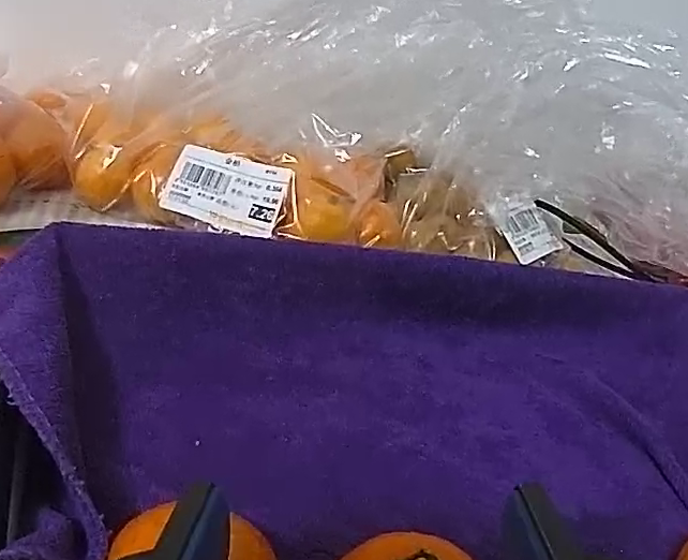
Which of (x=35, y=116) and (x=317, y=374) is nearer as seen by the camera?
(x=317, y=374)

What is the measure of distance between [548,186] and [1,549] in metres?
0.340

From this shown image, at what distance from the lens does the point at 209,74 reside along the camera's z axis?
1.117ft

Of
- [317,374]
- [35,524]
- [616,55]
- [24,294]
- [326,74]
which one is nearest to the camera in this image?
[35,524]

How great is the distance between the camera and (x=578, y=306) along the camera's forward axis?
0.300 m

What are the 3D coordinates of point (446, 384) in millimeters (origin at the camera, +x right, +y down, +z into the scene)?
(41, 41, 258)

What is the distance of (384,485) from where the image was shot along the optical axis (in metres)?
0.203

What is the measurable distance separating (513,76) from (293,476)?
29.0 centimetres

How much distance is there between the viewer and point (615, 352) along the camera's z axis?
0.301 metres

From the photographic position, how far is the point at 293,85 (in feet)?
1.146

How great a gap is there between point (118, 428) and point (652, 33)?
0.449m

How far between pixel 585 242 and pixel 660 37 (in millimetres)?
209

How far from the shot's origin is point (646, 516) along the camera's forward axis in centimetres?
21.6

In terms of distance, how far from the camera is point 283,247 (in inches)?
9.93

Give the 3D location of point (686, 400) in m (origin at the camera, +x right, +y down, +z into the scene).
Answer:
(0.158, 0.054, 0.271)

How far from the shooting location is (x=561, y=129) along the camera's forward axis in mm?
395

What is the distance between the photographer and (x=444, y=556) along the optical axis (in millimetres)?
141

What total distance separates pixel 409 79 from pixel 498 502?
24.8 centimetres

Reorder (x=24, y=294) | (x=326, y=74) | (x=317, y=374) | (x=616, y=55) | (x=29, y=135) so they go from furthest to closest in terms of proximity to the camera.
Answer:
(x=616, y=55), (x=326, y=74), (x=29, y=135), (x=317, y=374), (x=24, y=294)

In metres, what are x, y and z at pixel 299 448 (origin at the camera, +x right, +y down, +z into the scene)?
(-0.015, 0.055, 0.209)

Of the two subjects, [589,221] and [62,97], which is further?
[589,221]

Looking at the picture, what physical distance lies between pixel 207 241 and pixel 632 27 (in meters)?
0.364

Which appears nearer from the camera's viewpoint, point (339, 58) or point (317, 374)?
point (317, 374)
